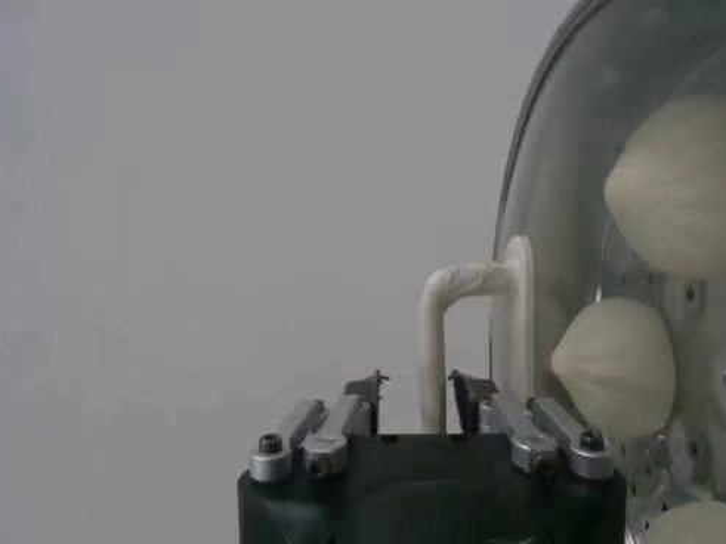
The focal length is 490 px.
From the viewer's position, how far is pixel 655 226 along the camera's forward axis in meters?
0.212

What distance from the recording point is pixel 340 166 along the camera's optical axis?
19.25 inches

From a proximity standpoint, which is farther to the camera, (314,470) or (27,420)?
(27,420)

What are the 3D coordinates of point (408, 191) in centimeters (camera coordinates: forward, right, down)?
(48.8, 4.7, -8.1)

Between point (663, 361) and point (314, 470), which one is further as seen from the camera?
point (663, 361)

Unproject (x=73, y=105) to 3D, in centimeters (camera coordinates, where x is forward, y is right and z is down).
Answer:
(49.4, -28.5, -16.4)

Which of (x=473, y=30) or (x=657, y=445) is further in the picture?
(x=473, y=30)

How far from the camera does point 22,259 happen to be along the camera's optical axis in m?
0.484

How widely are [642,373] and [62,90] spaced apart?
0.558m

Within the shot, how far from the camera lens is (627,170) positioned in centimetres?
22.7

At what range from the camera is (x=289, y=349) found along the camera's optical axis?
48.0cm

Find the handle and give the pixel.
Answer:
(433,320)

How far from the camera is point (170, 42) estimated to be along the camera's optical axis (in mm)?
500

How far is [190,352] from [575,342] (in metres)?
0.363

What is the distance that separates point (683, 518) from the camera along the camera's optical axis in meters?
0.202

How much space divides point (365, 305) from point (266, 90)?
236mm

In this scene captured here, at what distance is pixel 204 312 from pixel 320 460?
0.356 meters

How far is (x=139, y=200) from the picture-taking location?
487mm
